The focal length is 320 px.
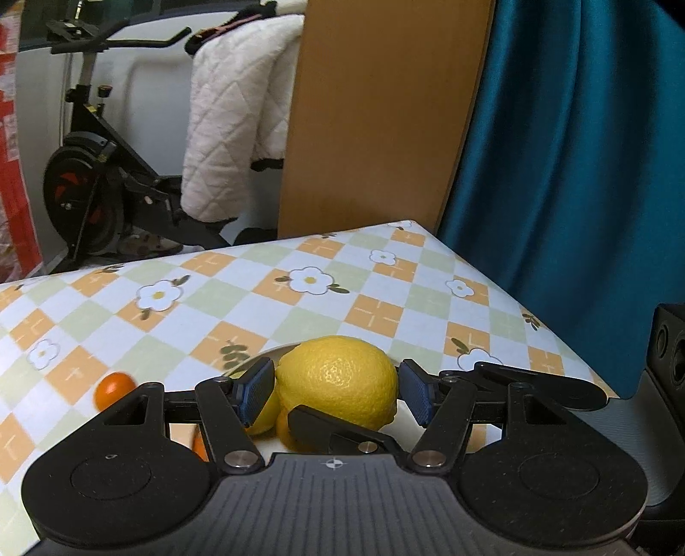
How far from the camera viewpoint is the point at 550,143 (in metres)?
0.392

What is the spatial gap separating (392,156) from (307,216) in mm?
200

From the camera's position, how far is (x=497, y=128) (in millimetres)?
456

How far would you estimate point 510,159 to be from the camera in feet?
1.544

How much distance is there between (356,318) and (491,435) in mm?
184

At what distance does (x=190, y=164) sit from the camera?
0.653 metres

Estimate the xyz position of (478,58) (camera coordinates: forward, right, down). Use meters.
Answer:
(0.403, 0.244, -0.396)

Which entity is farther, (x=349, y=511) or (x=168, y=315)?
(x=168, y=315)

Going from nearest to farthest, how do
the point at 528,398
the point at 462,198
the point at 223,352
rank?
the point at 528,398, the point at 223,352, the point at 462,198

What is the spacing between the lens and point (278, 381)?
0.156m

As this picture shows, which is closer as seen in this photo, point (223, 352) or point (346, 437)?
point (346, 437)

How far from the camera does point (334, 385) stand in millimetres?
139

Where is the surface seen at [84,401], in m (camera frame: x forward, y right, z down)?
(0.201, -0.217, 0.097)

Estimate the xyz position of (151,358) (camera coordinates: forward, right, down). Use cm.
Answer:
(25.7, -17.0, 6.4)

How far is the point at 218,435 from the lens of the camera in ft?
0.219

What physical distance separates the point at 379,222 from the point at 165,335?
45.1cm

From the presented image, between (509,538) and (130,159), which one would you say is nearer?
(509,538)

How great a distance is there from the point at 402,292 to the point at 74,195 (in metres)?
1.195

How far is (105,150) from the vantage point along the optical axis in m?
0.774

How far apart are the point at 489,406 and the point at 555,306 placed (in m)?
0.473

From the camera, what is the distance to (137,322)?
287 mm

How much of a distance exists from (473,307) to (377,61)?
1.354 feet

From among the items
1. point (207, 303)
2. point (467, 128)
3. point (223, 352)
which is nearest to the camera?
point (223, 352)
